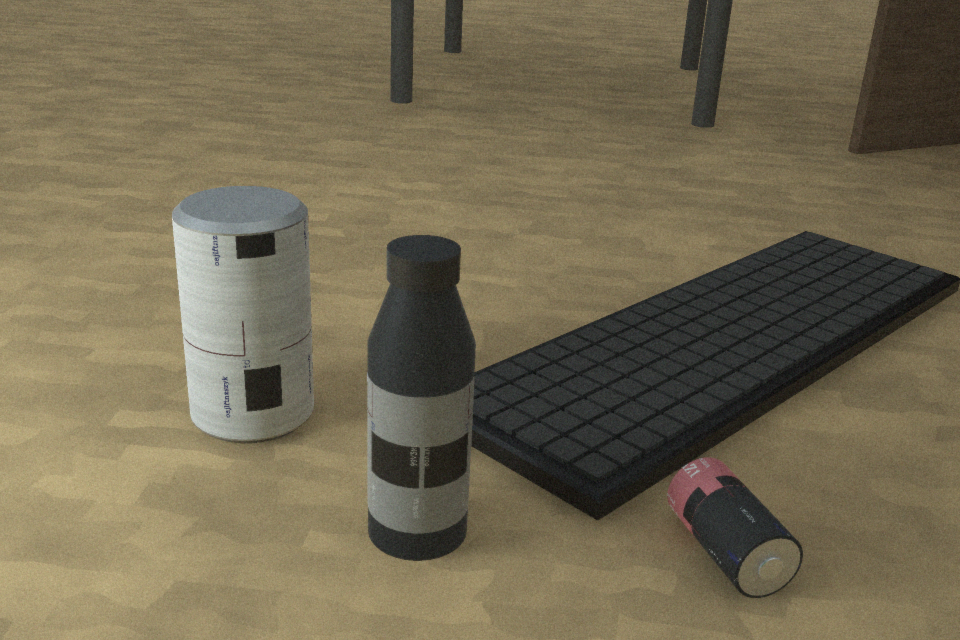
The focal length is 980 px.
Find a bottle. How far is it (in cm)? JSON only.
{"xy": [420, 403], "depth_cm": 39.9}
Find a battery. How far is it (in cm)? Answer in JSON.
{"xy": [735, 528], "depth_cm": 41.7}
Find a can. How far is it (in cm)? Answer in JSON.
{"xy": [245, 311], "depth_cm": 47.7}
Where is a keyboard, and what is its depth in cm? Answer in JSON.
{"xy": [690, 366], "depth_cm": 57.9}
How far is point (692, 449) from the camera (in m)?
0.509
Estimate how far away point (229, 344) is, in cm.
48.3
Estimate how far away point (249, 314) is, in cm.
47.8
